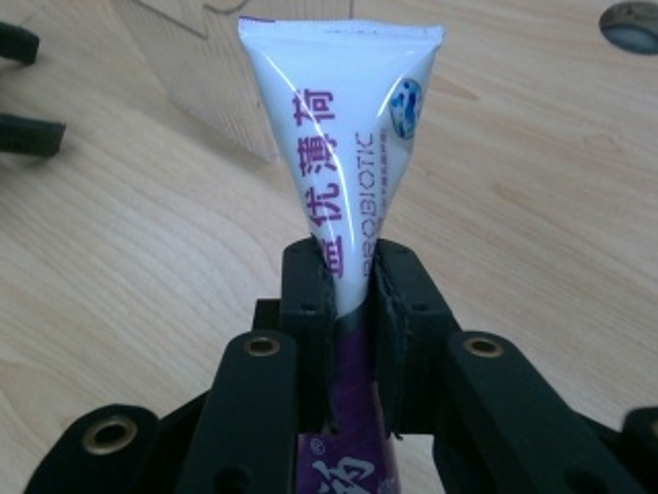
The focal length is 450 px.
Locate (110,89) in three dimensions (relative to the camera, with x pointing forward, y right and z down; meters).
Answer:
(0.304, -0.153, -0.110)

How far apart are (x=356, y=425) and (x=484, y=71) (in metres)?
0.262

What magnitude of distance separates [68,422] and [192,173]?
149 millimetres

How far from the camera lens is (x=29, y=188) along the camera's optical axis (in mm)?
272

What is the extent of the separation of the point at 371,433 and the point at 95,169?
25.5 centimetres

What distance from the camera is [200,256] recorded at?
0.244 metres

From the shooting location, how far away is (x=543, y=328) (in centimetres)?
21.8

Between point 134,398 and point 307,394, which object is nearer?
point 307,394

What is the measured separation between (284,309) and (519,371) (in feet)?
0.122

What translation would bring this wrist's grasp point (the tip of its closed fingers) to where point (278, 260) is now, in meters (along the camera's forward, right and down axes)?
(0.128, -0.030, 0.001)

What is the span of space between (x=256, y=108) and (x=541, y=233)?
0.528 ft

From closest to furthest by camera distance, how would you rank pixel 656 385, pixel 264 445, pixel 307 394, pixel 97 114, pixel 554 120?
pixel 264 445 < pixel 307 394 < pixel 656 385 < pixel 554 120 < pixel 97 114

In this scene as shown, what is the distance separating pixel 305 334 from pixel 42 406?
0.206 meters

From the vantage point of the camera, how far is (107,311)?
23.3cm

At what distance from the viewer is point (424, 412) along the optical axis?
81 millimetres

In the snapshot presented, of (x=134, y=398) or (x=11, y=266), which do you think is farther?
(x=11, y=266)

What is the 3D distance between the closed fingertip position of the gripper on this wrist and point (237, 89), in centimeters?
14.0

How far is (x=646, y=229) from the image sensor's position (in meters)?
0.237

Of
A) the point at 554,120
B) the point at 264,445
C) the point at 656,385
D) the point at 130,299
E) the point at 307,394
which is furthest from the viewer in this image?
the point at 554,120

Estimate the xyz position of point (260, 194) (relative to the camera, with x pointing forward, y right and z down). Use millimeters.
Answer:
(260, -40, -31)

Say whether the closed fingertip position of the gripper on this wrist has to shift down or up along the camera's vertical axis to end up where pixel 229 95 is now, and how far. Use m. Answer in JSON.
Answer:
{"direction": "up", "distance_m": 0.084}

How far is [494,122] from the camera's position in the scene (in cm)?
27.1

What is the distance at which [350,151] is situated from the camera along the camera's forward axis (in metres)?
0.083

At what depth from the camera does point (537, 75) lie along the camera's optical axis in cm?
28.4

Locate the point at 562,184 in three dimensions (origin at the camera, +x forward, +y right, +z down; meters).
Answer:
(0.251, 0.128, -0.034)

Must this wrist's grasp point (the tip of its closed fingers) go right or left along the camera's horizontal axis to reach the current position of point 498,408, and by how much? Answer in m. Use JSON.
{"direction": "right", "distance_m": 0.019}

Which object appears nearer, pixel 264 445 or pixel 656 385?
pixel 264 445
